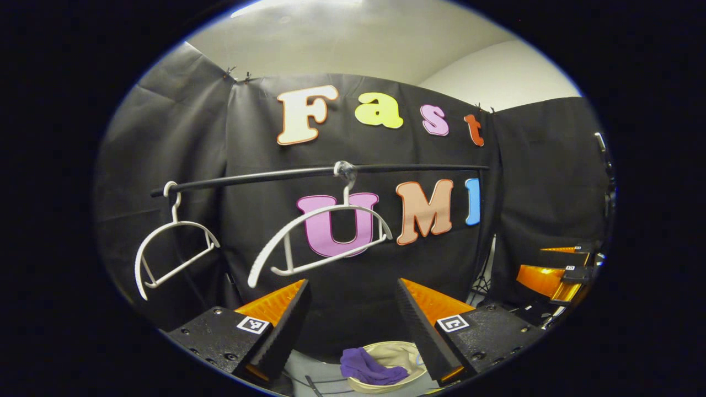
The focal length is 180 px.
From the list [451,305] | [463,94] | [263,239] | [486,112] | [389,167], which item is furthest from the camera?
[463,94]

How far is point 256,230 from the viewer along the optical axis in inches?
22.74

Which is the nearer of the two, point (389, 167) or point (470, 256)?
point (389, 167)

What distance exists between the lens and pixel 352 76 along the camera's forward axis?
68.9 cm

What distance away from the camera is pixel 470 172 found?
31.37 inches

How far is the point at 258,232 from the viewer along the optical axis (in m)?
0.579

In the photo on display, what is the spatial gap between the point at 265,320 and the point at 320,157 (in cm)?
63.9

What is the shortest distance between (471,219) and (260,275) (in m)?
1.020

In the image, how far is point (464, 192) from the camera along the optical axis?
0.782 meters

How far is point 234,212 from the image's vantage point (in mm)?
552

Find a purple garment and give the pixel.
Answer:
(367,367)

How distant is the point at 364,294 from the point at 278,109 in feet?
3.220

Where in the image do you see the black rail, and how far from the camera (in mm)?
(276,175), 280 mm

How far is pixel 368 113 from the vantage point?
68.5 cm

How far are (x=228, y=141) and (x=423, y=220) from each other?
0.905m

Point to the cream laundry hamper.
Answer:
(412, 359)

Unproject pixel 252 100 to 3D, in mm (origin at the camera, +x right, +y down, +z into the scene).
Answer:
(-460, -529, 590)

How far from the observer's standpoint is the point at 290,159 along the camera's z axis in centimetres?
63.1

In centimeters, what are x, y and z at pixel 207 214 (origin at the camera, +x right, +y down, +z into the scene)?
(-49.2, 5.0, 44.6)

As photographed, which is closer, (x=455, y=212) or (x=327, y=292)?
(x=327, y=292)
